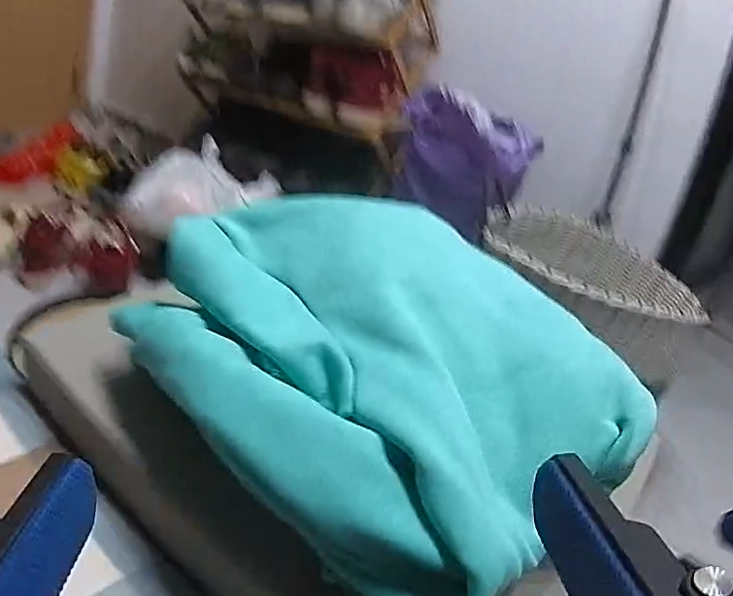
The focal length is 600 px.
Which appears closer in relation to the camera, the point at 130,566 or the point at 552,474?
the point at 552,474

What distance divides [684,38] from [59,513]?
1207 millimetres

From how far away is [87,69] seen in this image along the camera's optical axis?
190.2 cm

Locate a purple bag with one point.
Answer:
(461,152)

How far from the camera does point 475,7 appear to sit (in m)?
1.16

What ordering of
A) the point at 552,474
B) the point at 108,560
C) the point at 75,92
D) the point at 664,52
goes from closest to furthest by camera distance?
the point at 552,474 < the point at 108,560 < the point at 664,52 < the point at 75,92

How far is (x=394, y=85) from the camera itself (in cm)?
112.8

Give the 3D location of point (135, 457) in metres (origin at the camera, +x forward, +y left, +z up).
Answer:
(0.262, 0.108, -0.076)

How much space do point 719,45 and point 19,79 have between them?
2026 millimetres

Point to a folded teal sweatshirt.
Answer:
[390,376]

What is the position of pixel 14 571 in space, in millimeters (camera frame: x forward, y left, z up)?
(72, 52, -41)

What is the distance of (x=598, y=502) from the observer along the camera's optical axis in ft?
0.30

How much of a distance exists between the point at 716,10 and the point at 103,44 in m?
1.94

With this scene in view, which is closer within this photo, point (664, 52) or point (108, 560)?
point (108, 560)

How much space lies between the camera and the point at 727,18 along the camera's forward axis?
885mm

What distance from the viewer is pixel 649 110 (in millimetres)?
1035

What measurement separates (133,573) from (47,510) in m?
0.18

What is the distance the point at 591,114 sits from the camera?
1.11 metres

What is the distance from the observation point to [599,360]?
223 millimetres

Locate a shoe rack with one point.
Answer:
(312, 18)
